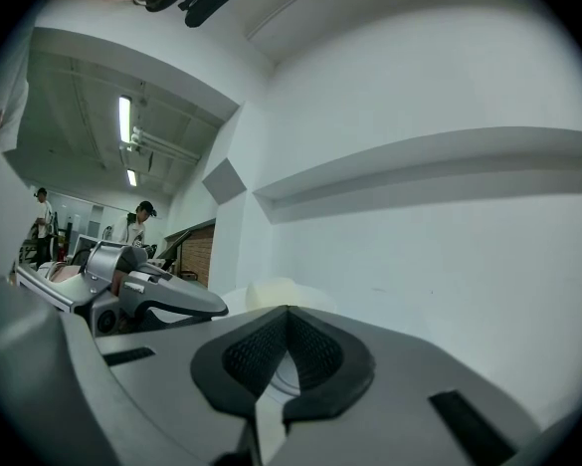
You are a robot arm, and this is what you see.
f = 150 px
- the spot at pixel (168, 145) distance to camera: 206.2 cm.
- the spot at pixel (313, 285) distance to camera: 64.1 cm.
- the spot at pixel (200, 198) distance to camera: 177.5 cm.
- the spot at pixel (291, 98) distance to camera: 78.4 cm.
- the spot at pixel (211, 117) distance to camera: 196.1 cm.
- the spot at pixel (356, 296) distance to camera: 51.5 cm.
